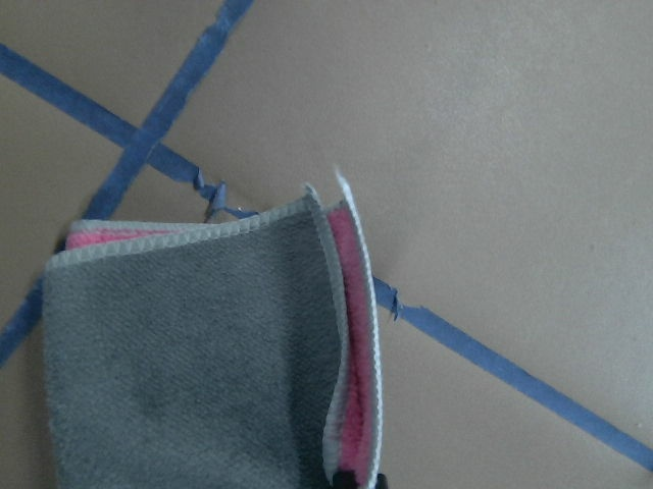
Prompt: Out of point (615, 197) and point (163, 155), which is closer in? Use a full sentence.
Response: In this photo, of point (615, 197) and point (163, 155), the one closer to the camera is point (163, 155).

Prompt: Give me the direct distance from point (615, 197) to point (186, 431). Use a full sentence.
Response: The distance separating point (615, 197) and point (186, 431) is roughly 0.232 m.

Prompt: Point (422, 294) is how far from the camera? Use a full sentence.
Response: Point (422, 294) has a depth from the camera of 0.221 m.

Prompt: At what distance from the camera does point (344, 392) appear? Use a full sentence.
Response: Relative to the camera, point (344, 392) sits at a depth of 0.182 m.

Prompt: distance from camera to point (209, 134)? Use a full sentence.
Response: The image puts point (209, 134) at a depth of 0.201 m.

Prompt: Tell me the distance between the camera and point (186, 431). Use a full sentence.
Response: The distance from the camera to point (186, 431) is 0.183 m.

